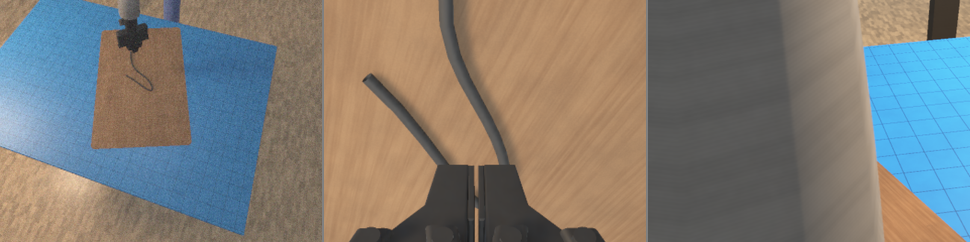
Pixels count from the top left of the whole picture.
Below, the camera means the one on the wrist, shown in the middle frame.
Query: Of the point at column 555, row 42 and the point at column 329, row 207, which has the smaller depth?
Result: The point at column 555, row 42.
Query: Give me the direct distance from the point at column 324, row 32 to the point at column 405, row 49.
Result: 4 centimetres.
Query: From this vantage point, how far off is the point at column 405, row 49?
Result: 18 centimetres.
Query: Where along the depth axis is the point at column 326, row 69, counting from the camera?
Result: 19 centimetres.
Query: what's the gap in depth from the point at column 324, row 32 to the point at column 489, row 127
Result: 3 centimetres.
Query: Estimate depth: the point at column 507, row 96.
Result: 20 centimetres.
Query: If you stretched a string from the point at column 329, row 207 straight to the point at column 326, row 69, how long would it be?
Result: 13 centimetres.
